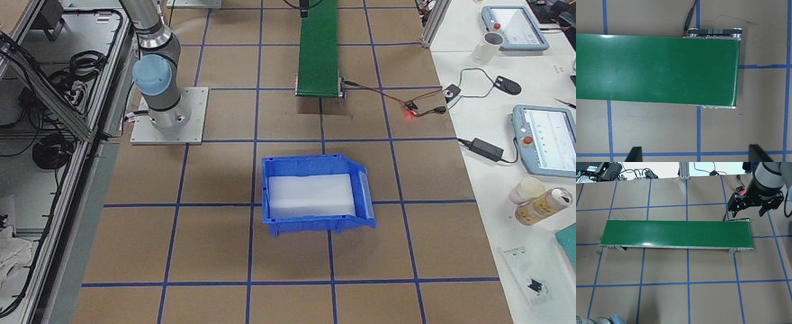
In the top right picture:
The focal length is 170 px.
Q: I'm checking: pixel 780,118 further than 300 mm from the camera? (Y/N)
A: Y
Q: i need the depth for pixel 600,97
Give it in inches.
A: It's roughly 16.1 in from the lens.
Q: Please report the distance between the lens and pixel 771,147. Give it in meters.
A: It's about 0.486 m away.
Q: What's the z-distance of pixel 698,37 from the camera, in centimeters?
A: I'd say 40.8 cm.
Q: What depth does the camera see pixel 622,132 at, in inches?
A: Looks like 18.8 in.
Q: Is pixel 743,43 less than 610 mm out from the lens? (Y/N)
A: Y
